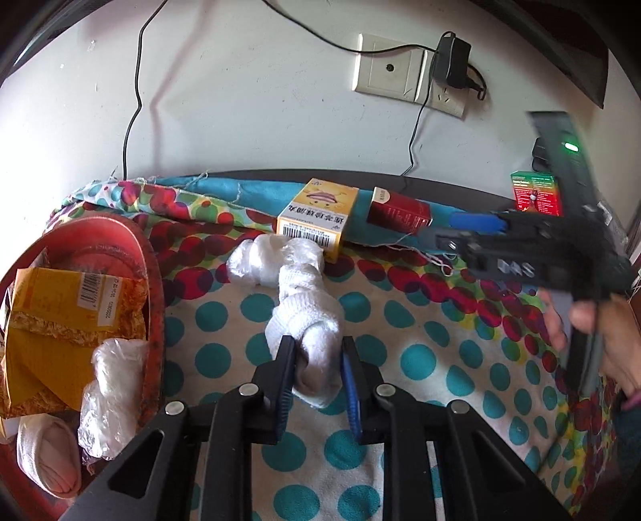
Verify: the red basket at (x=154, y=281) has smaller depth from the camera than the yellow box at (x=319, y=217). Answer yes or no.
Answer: yes
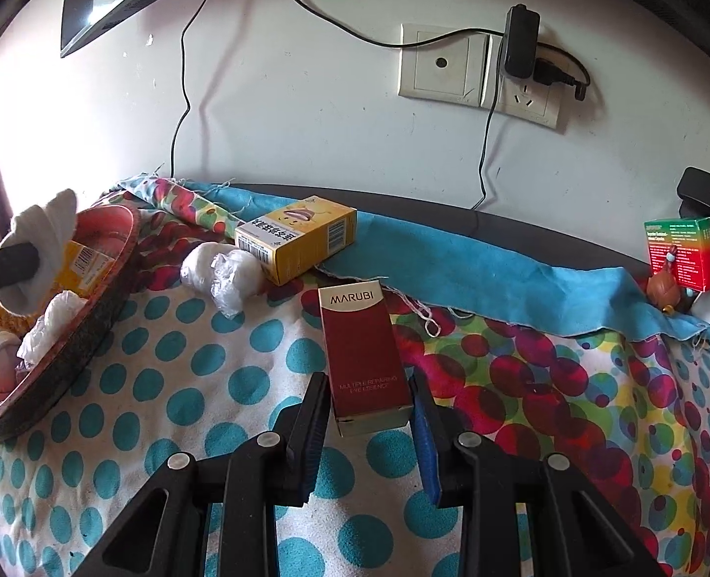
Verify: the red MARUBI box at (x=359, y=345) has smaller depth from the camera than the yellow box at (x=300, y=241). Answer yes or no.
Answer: yes
